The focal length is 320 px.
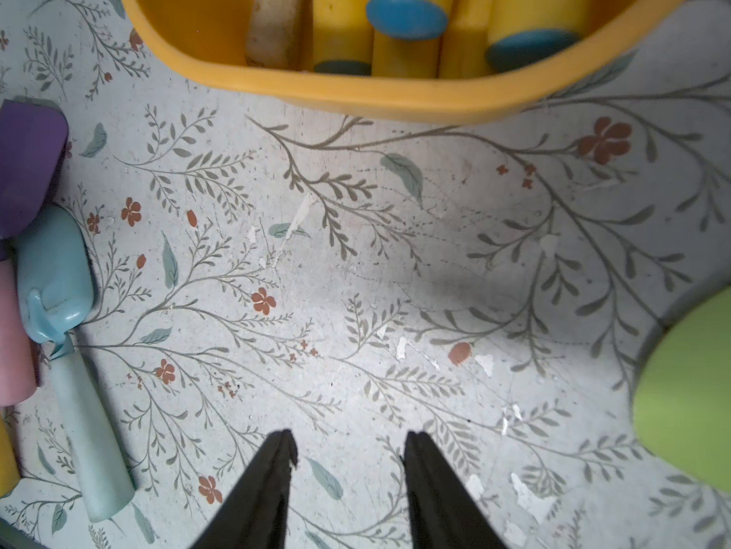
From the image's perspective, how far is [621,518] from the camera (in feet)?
0.459

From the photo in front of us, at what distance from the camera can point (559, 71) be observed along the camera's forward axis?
0.069 m

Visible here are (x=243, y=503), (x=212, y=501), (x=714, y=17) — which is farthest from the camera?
(x=212, y=501)

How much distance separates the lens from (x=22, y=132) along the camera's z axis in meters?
0.201

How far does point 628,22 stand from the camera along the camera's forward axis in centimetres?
6.5

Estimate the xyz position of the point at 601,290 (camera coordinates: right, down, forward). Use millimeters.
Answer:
(91, 6, 131)

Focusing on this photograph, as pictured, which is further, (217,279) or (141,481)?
(141,481)

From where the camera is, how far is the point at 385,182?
15.0 cm

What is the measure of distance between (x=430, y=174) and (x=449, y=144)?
1.4 cm

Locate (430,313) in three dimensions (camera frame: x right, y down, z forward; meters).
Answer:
(0.030, 0.016, 0.152)

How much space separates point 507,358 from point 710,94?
0.111 meters

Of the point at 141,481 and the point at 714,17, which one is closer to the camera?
the point at 714,17

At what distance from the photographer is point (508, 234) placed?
0.138 meters

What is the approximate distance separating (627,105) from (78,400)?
32.8 cm

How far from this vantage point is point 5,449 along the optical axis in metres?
0.255

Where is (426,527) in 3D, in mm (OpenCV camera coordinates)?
(14, 54, 78)

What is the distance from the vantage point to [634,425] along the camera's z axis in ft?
0.425

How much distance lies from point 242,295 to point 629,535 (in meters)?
0.201

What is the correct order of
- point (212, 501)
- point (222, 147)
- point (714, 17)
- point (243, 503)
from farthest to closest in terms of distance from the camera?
1. point (212, 501)
2. point (222, 147)
3. point (714, 17)
4. point (243, 503)

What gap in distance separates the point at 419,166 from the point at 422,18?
58 millimetres

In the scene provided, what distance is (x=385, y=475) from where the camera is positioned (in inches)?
6.63

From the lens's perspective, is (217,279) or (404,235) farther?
(217,279)
